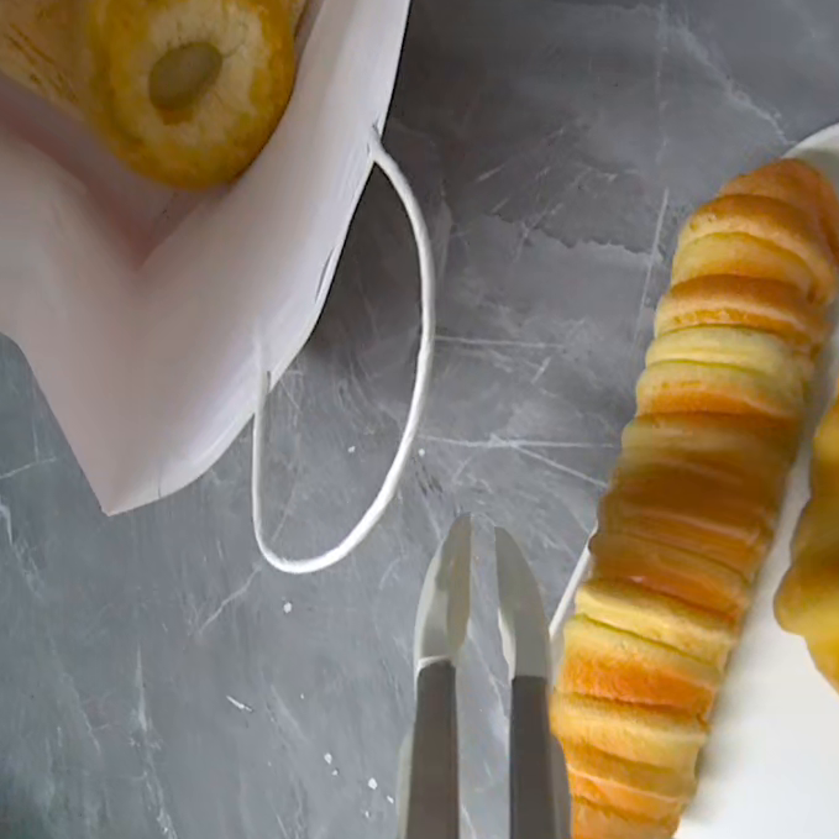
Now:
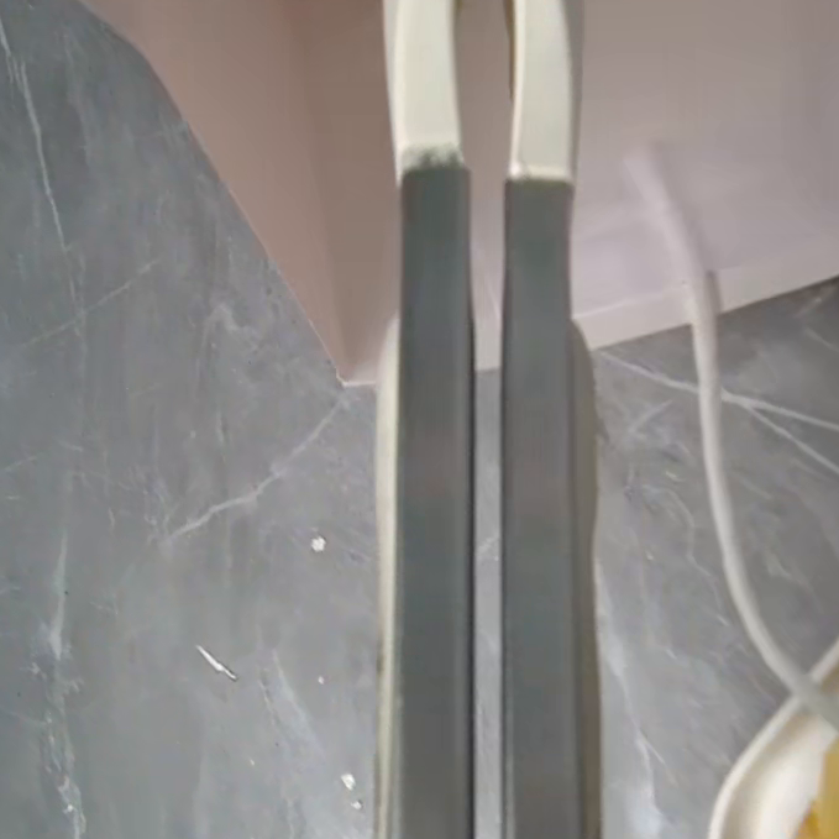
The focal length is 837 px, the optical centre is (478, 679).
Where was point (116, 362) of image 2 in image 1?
[153, 524]
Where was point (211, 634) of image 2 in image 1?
[233, 685]
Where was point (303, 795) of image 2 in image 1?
[302, 775]
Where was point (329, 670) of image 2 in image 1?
[305, 687]
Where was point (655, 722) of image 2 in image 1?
[496, 662]
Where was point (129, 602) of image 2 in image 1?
[181, 679]
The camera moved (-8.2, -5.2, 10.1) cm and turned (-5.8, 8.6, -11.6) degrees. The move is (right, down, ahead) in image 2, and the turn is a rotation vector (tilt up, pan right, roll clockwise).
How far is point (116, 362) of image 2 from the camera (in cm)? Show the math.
Same point in image 1: (153, 524)
Lens distortion: small, but non-square pixels can throw off triangulation
Depth ≈ 30.1 cm
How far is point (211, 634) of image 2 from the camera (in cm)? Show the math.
Same point in image 1: (233, 685)
Lens distortion: small
Without the rotation = (233, 685) rotated by (5.8, -8.6, 11.6) degrees = (100, 532)
Parallax in x = 100 − 211 = -111 px
Pixels from centre = 100 − 478 = -378 px
Depth = (focal length × move right − pixels from centre × move ahead) ÷ parallax = (837 × (-8.2) − (-378) × 10.1) ÷ (-111) = (-6863.4 − (-3817.8)) ÷ (-111) = -3045.6 ÷ (-111) = 27.4 cm
